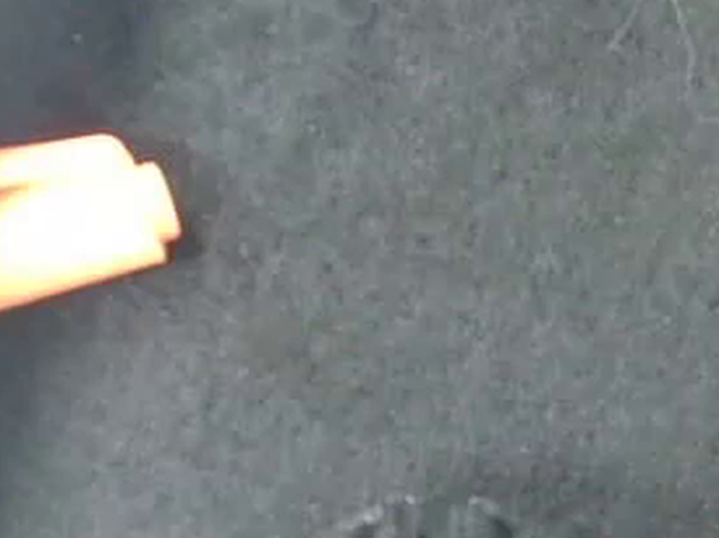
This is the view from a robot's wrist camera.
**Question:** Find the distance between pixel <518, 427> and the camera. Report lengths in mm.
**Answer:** 148 millimetres

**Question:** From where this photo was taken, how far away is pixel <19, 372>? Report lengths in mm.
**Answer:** 146 millimetres

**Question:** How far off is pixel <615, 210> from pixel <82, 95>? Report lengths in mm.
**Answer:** 66 millimetres

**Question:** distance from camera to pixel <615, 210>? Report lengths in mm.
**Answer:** 151 millimetres

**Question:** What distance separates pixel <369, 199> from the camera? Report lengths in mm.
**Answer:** 150 millimetres

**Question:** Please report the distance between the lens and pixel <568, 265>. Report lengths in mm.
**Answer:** 150 millimetres

